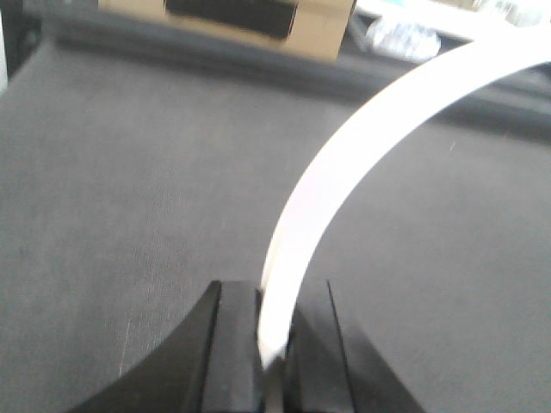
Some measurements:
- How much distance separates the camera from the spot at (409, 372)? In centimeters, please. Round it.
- Roughly 42 cm from the viewpoint.
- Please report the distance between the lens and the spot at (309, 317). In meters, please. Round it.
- I'd estimate 0.09 m.
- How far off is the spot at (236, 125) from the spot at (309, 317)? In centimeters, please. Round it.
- roughly 63 cm
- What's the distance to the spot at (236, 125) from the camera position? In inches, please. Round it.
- 28 in from the camera.
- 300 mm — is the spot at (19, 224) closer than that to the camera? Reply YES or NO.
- NO
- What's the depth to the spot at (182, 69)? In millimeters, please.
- Its depth is about 812 mm.
